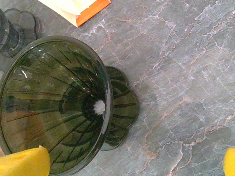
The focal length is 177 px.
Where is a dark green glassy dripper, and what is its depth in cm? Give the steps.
Position in the image: (53, 105)
Opposite edges: (4, 74), (120, 144)
Span in pixels = sqrt((120 - 4)^2 + (144 - 74)^2) = 135 px
Real span ≈ 12.4 cm
Depth = focal length * real span / span in pixels = 177 * 12.4 / 135 = 16.3 cm
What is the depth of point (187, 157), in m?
0.173
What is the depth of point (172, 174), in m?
0.175
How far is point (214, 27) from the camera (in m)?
0.179
